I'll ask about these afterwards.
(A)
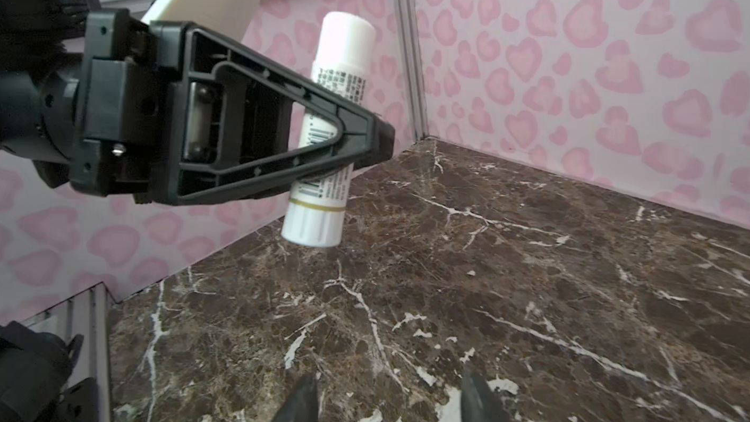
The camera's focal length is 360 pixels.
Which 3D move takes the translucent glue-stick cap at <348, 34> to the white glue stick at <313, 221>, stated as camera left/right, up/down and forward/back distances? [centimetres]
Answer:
left: 1.4, then down: 7.2, then back: 0.3
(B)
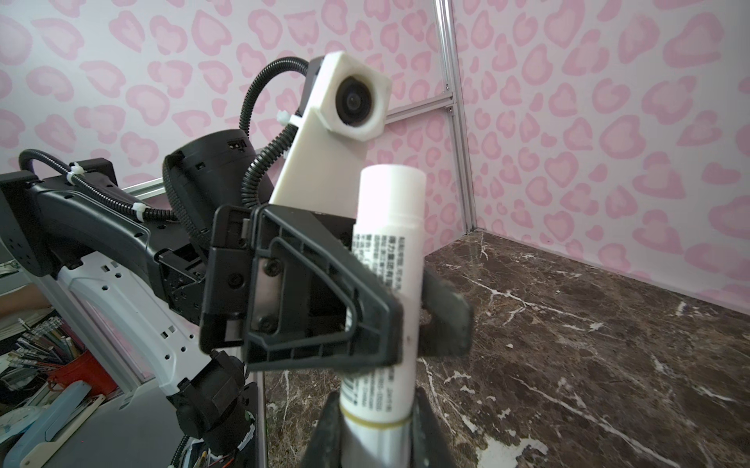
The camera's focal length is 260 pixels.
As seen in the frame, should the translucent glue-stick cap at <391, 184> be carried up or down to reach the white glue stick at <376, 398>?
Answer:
down
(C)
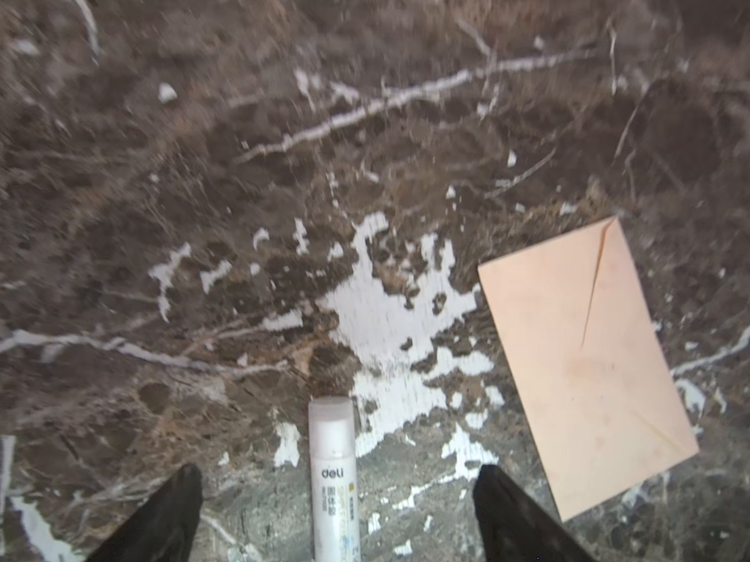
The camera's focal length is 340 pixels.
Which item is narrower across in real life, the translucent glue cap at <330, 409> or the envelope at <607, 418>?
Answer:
translucent glue cap
